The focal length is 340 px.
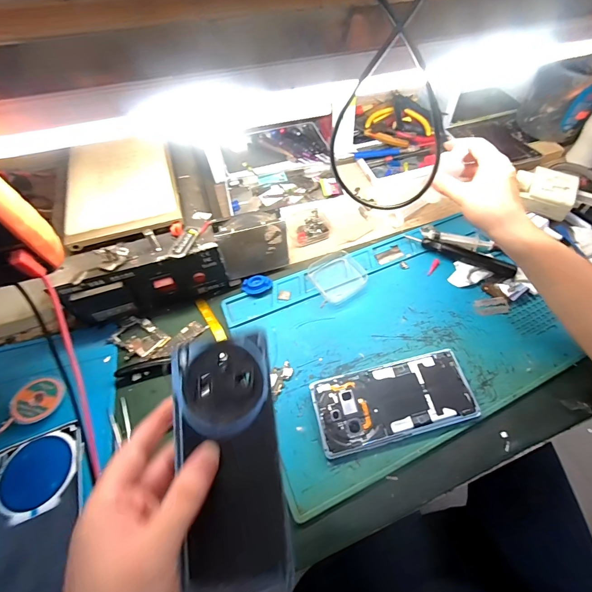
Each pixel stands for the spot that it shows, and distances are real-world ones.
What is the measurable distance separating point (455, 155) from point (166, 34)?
0.338 metres

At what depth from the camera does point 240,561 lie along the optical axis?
0.831ft

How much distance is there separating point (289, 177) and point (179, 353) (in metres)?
0.386

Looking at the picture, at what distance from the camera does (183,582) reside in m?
0.237

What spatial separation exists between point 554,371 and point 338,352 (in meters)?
0.242

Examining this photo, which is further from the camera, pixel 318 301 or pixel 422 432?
pixel 318 301

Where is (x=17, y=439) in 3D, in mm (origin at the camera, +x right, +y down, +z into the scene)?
(-266, 137, 370)

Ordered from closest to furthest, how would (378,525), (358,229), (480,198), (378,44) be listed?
(378,44) < (378,525) < (480,198) < (358,229)

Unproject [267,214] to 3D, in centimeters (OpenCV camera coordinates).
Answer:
(-3.1, -9.7, 39.9)

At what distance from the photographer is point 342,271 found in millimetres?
441

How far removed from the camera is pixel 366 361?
38.0 centimetres

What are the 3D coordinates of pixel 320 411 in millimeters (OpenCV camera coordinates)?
(28, 116, 350)

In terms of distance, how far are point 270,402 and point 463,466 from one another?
0.704 feet

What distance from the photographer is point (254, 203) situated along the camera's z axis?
1.743 ft

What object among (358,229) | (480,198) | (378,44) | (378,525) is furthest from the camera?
(358,229)

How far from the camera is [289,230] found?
0.498 meters

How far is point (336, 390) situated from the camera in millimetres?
359

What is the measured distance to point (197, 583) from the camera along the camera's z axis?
0.239 metres

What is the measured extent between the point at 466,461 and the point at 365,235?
0.310m

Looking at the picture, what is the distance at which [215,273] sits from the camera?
41.2cm

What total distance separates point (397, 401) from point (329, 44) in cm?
32.8

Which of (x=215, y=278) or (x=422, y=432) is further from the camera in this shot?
(x=215, y=278)
